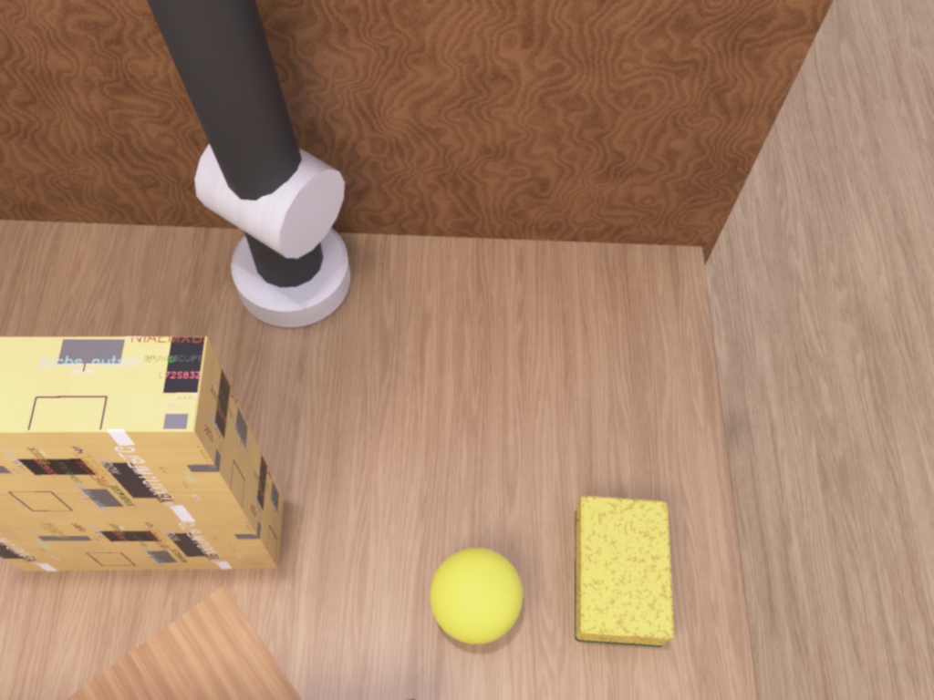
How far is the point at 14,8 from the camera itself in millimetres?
603

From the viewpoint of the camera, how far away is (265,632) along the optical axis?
65.2 cm

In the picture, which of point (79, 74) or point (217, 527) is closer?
point (217, 527)

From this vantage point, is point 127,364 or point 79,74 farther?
point 79,74

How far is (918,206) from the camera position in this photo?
1.845 meters

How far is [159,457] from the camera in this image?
0.469 meters

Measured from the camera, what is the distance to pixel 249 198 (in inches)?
25.34

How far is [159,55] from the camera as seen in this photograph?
0.637m

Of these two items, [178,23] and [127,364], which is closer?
[127,364]

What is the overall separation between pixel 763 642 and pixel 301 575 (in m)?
1.001

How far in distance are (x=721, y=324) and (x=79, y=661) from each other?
1332mm

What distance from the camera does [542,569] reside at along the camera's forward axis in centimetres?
68.1

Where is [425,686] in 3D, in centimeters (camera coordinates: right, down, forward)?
(-3.0, 24.2, 63.8)

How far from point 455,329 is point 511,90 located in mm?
216

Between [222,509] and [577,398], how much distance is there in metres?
0.323

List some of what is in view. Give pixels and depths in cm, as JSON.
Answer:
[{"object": "box", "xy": [129, 458], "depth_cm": 47.0}, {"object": "sponge", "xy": [622, 571], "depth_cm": 64.6}]

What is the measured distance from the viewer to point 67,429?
437 mm

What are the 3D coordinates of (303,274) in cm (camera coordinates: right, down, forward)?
(-13.7, -6.3, 74.3)
